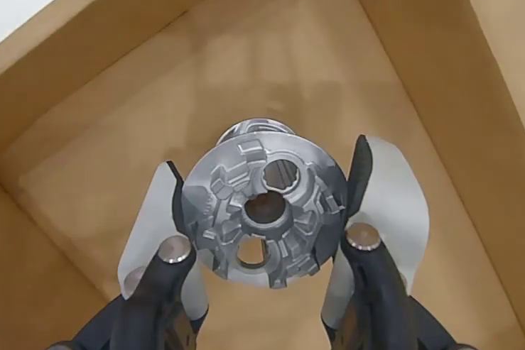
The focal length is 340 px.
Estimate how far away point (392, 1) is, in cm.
13.7
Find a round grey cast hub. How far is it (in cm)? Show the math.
Location: (265, 221)
Endpoints: (209, 267), (321, 148)
Size in pixels = sqrt((321 - 209)^2 + (267 - 148)^2) = 163 px
Real size: about 5.4 cm
Distance = focal length * real size / size in pixels = 340 * 5.4 / 163 = 11.3 cm
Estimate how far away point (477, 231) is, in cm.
19.2
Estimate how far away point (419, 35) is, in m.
0.135
